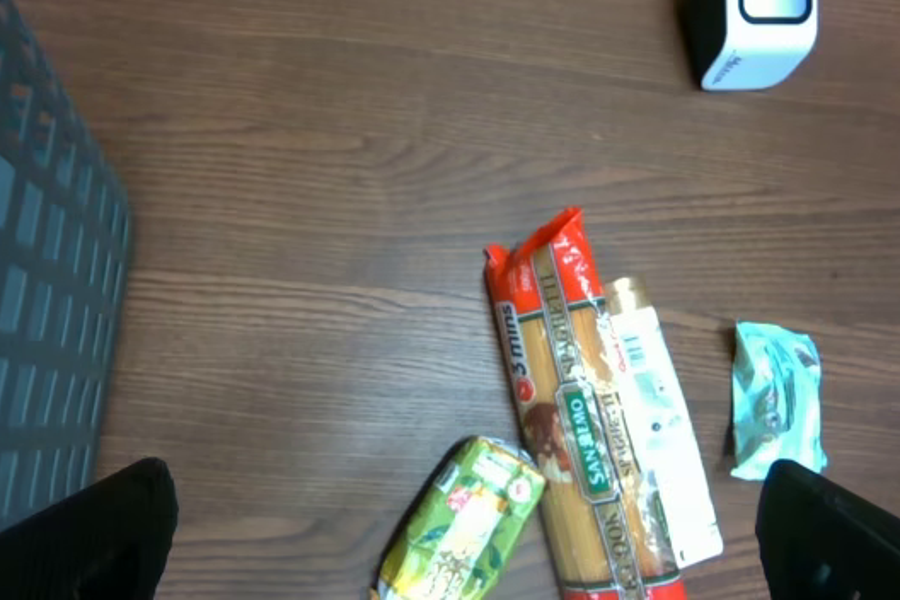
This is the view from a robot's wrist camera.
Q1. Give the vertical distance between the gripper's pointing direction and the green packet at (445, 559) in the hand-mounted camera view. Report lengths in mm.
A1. 233 down

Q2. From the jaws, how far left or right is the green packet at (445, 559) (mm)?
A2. 6 left

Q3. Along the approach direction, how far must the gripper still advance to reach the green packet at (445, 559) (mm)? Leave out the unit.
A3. 170

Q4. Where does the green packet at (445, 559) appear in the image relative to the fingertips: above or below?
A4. below

